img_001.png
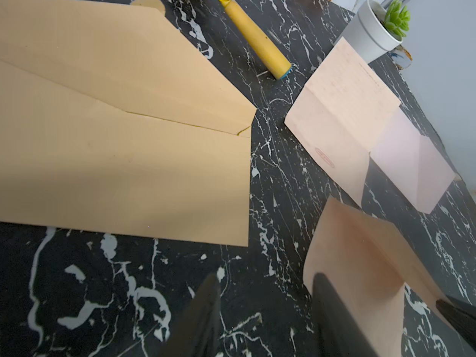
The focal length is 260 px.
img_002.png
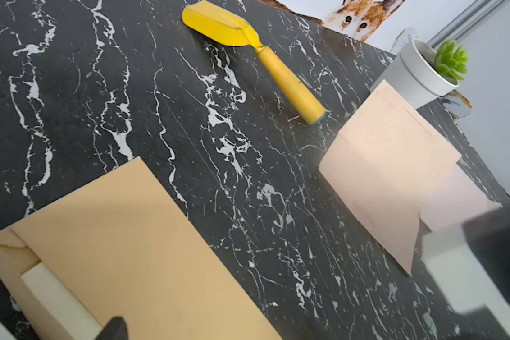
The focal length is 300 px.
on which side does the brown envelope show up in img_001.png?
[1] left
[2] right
2

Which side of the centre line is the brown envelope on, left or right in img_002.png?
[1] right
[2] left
2

